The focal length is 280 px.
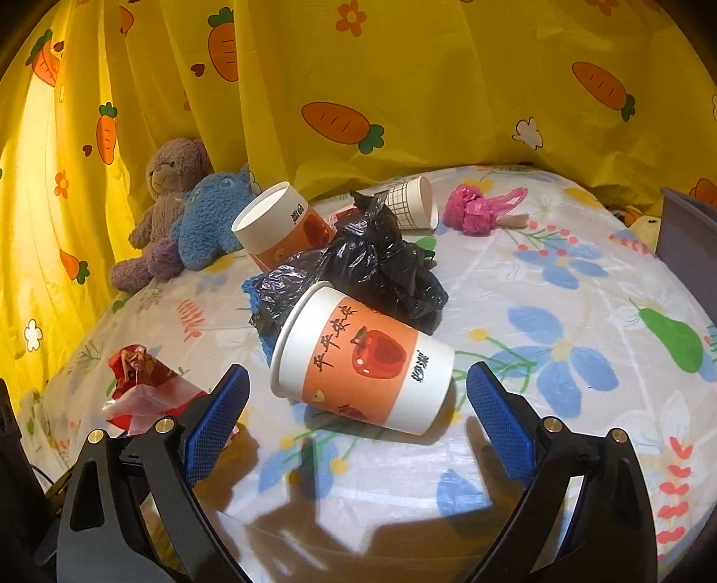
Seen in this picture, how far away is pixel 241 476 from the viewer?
0.469 feet

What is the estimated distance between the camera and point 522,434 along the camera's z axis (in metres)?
0.065

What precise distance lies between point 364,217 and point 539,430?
0.499 ft

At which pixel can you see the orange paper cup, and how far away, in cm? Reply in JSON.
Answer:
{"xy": [358, 363], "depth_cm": 12.0}

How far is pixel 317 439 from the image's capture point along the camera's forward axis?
0.516 feet

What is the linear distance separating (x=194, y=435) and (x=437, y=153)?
51.9cm

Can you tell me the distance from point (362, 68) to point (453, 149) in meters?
0.224

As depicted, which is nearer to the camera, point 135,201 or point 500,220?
point 500,220

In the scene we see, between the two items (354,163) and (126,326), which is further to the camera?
(354,163)

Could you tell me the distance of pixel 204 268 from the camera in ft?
1.468

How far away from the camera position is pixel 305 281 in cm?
16.0

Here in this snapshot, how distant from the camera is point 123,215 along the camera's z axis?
53.5 cm

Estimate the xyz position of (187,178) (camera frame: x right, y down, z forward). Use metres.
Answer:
(-0.391, -0.269, 0.517)

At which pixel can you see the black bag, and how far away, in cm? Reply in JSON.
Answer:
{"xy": [372, 269], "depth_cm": 16.5}

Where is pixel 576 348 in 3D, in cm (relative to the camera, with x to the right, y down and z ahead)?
(15.7, 3.9, 14.9)

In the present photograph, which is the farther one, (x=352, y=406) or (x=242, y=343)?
(x=242, y=343)

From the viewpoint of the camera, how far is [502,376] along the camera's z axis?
0.514ft

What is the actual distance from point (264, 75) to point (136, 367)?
0.456m

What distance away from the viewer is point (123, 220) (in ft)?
1.765
